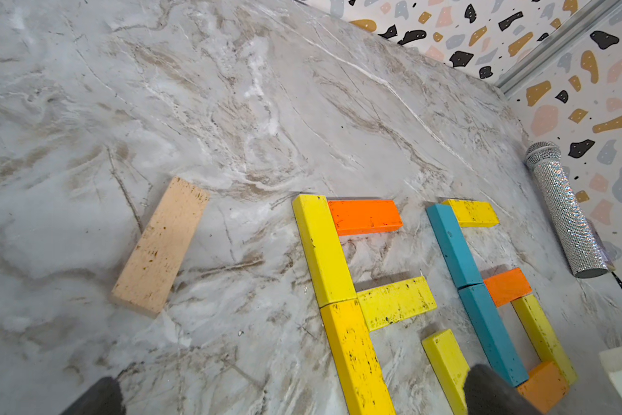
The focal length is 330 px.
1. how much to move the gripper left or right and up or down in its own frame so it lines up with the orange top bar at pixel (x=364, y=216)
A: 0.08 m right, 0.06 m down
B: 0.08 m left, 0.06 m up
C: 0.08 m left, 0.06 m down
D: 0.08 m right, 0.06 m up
A
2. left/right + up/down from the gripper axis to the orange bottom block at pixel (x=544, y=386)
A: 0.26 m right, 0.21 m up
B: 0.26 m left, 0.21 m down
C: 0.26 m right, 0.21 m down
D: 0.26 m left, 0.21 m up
C
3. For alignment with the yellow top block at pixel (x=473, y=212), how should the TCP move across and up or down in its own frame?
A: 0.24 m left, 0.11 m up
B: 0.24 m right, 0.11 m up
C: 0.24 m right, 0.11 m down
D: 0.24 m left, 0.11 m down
C
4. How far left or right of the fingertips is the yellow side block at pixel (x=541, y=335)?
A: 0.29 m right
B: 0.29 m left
A
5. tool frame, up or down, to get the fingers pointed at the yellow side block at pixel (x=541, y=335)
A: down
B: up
A
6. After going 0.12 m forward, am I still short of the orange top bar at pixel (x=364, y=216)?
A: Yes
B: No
A
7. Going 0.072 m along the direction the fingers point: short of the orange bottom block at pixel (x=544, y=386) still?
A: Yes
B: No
A
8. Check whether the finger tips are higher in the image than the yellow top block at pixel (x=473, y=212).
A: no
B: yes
A
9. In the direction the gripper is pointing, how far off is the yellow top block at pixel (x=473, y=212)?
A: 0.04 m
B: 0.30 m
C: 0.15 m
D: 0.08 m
B
